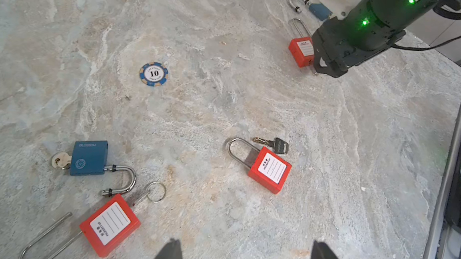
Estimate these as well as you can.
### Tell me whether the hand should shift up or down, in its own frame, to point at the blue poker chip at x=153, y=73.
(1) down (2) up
1

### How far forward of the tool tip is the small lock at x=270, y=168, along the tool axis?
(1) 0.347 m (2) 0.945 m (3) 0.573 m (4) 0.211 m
4

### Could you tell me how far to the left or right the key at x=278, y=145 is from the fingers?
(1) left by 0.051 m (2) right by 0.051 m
2

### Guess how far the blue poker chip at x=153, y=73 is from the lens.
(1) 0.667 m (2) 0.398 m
2

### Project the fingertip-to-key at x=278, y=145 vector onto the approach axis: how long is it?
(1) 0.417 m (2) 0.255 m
2

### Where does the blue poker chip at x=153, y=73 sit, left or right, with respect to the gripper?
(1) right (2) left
2

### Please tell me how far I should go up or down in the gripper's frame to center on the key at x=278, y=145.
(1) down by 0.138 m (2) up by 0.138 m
1

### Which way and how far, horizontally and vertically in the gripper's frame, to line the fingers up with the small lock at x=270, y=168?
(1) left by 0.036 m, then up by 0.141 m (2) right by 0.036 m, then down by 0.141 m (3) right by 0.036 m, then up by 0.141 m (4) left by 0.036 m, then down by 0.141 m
2

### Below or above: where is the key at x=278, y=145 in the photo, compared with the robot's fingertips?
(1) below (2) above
2

